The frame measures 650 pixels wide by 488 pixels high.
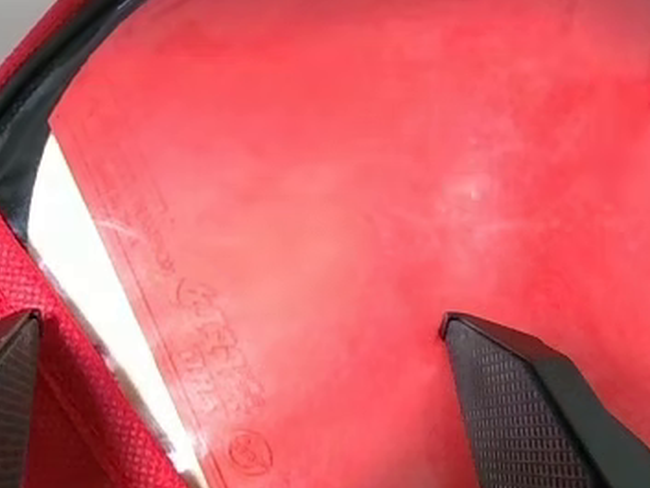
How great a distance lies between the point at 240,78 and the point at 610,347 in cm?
8.4

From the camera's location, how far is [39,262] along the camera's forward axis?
4.98 inches

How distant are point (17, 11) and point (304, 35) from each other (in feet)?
0.18

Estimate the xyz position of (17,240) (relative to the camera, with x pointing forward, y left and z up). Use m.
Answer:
(0.126, 0.056, 0.001)

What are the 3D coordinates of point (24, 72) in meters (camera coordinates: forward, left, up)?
(0.131, 0.056, 0.032)

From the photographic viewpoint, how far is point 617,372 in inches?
5.41

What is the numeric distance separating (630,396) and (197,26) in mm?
105

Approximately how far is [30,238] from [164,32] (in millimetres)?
47

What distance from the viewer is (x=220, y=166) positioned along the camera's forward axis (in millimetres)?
134

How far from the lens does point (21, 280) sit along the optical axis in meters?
0.12

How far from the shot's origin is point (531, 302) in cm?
13.8

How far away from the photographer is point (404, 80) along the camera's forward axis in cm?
14.4

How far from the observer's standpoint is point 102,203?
0.13 meters

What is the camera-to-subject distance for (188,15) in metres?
0.14

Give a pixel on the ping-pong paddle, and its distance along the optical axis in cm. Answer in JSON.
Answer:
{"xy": [475, 162], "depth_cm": 14.2}
